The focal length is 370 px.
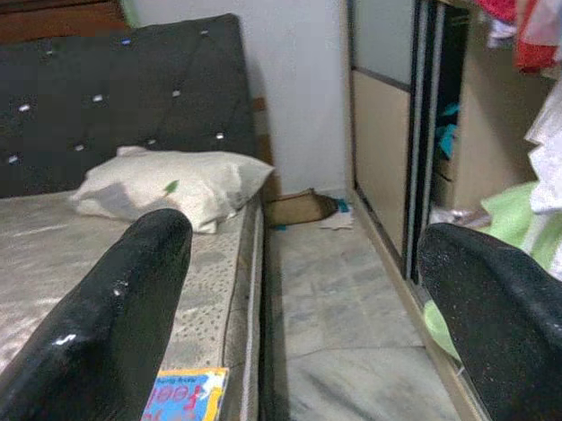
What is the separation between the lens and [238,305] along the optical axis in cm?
73.7

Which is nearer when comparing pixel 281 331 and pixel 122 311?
pixel 122 311

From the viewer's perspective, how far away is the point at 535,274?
6.7 centimetres

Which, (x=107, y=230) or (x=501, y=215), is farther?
(x=107, y=230)

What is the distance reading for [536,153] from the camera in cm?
59.2

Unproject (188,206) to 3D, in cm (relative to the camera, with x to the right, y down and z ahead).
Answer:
(-25.4, -1.0, 101.7)

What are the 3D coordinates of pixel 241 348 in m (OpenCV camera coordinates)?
(-0.069, 0.245, 0.648)

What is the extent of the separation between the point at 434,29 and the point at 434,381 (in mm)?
887

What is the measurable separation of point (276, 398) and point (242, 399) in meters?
0.45

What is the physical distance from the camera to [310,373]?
102.2 centimetres

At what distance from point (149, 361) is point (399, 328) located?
1170mm

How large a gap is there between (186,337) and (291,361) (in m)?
0.50

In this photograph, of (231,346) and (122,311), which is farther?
(231,346)

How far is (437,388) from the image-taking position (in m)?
0.93

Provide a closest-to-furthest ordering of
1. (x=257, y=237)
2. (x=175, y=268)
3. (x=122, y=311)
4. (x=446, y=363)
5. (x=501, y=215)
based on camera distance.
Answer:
(x=122, y=311), (x=175, y=268), (x=501, y=215), (x=446, y=363), (x=257, y=237)

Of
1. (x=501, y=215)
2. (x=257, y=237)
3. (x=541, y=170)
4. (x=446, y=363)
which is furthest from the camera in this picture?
(x=257, y=237)

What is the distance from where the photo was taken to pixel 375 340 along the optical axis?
109.7 centimetres

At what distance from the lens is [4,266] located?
973mm

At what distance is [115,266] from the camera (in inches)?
2.76

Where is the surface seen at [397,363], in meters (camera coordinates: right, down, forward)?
(0.324, 0.427, 1.012)

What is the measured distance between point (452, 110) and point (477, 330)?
3.432ft

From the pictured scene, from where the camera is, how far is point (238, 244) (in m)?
0.94

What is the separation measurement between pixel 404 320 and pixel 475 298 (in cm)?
118.1
